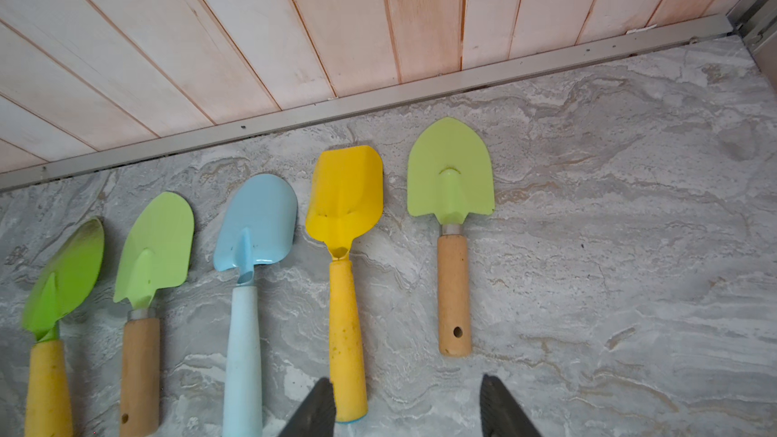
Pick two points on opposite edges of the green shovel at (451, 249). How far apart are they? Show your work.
True size: about 18.7 cm
Opposite edges: (449, 117), (454, 356)
Size in the image = sqrt((454 - 449)^2 + (356 - 117)^2) = 239 px
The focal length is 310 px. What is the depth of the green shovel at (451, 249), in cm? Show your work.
Distance from the camera = focal length * true size / size in the image = 310 * 18.7 / 239 = 24.3 cm
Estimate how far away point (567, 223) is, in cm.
24.2
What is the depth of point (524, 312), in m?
0.23
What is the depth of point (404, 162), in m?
0.28
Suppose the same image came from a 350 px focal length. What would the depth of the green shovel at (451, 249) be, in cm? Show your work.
Distance from the camera = focal length * true size / size in the image = 350 * 18.7 / 239 = 27.4 cm
